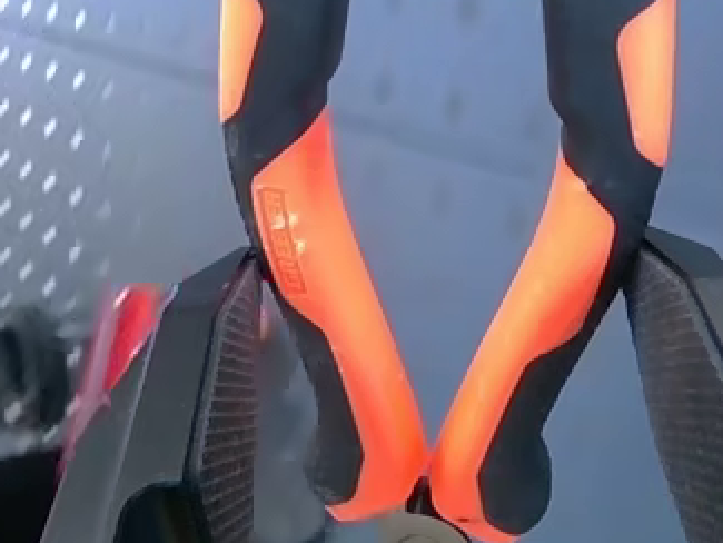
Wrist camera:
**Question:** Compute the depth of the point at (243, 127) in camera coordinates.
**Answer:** roughly 121 millimetres

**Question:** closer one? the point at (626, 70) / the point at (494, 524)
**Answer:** the point at (626, 70)

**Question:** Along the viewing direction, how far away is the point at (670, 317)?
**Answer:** roughly 117 millimetres

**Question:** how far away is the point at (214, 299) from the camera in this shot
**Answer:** roughly 123 millimetres

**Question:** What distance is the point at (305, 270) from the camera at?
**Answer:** roughly 128 millimetres

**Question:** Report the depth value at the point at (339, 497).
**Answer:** roughly 144 millimetres

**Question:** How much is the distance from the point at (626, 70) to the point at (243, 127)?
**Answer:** roughly 52 millimetres

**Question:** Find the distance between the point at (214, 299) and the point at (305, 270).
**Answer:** roughly 14 millimetres

